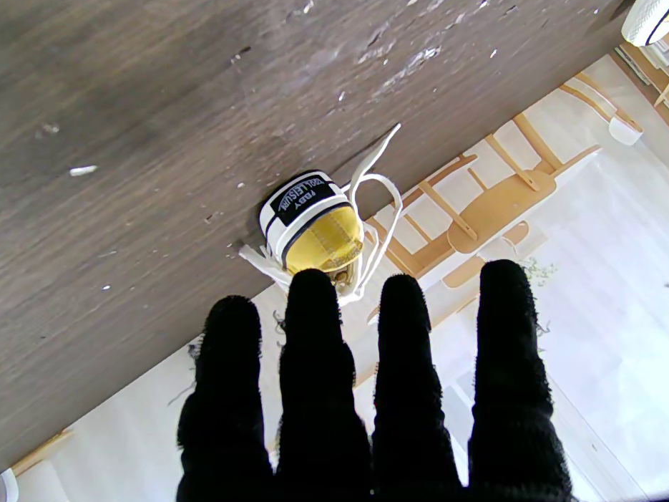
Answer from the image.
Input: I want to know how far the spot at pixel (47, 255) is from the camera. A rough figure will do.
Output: 0.18 m
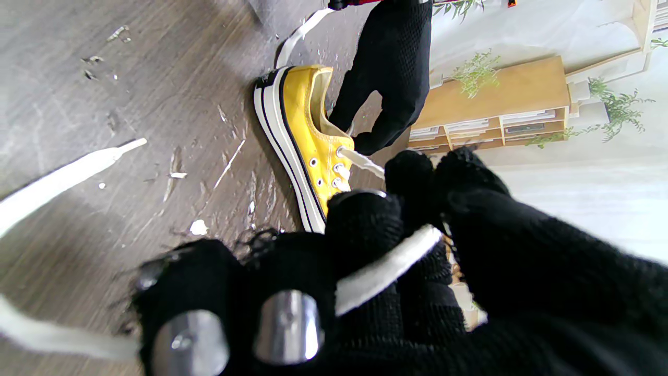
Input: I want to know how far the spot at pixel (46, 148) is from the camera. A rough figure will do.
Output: 0.14 m
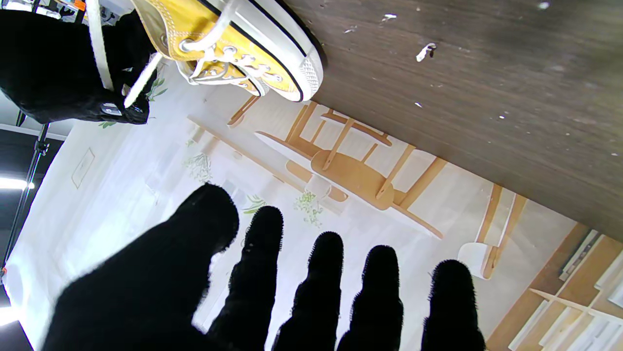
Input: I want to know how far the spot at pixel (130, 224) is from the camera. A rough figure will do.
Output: 0.68 m
